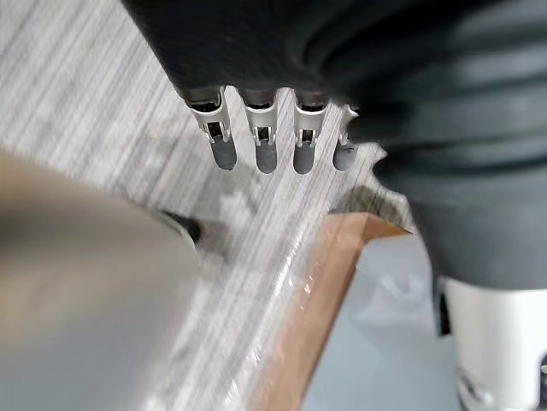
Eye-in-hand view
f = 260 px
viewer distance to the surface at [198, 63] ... 0.07 meters
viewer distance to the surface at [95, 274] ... 0.14 meters
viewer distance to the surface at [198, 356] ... 0.55 meters
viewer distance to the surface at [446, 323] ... 0.08 meters
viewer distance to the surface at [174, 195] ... 0.53 meters
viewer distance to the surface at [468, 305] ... 0.06 meters
